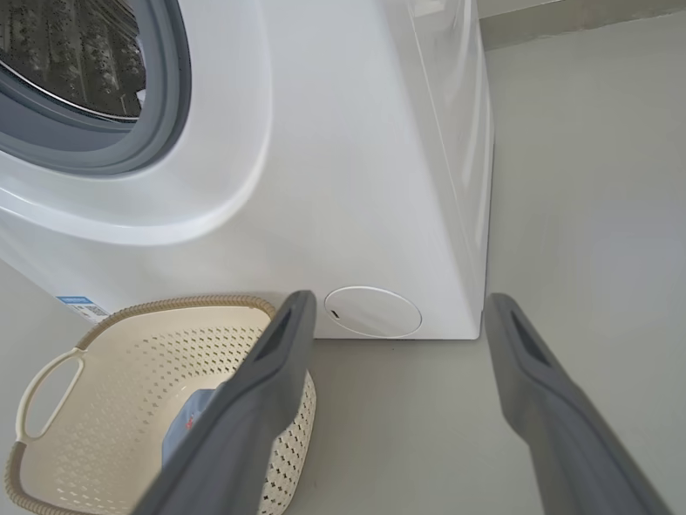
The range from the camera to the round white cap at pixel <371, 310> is 478 millimetres.
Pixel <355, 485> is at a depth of 449 millimetres.
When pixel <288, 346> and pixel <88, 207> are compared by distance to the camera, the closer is pixel <288, 346>.
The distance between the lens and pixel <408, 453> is 444 millimetres.
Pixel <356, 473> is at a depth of 456 millimetres.
